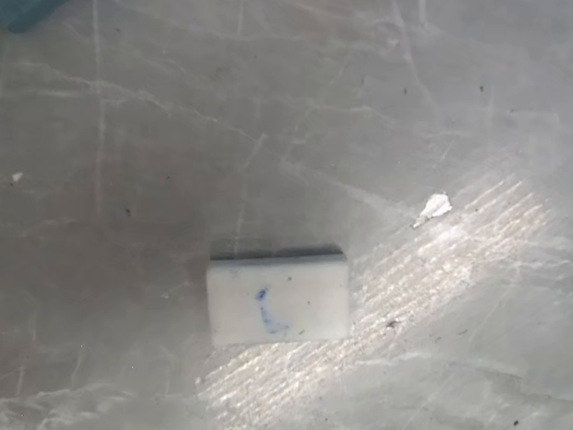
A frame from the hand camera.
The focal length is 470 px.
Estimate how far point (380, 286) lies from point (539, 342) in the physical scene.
6.3 centimeters
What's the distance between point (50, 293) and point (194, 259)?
4.6 centimeters
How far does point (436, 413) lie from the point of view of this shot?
16.3 centimeters
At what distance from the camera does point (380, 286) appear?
15.4 centimeters
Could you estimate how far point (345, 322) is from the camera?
14.6 centimeters
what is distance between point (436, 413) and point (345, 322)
5.3 centimeters
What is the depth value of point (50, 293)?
15.1 centimeters
